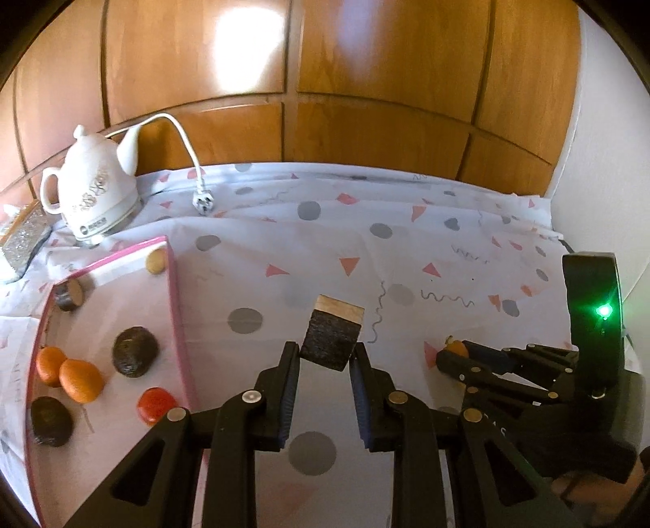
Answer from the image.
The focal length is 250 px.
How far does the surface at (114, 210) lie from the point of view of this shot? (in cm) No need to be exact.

Its depth is about 28 centimetres.

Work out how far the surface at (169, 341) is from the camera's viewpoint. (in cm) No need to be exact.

The camera is 18 centimetres from the surface at (169, 341).

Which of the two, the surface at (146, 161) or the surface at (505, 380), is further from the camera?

That's the surface at (146, 161).

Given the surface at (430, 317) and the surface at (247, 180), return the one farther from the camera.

The surface at (247, 180) is more distant.

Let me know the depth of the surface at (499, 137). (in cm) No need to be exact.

About 40 centimetres from the camera.

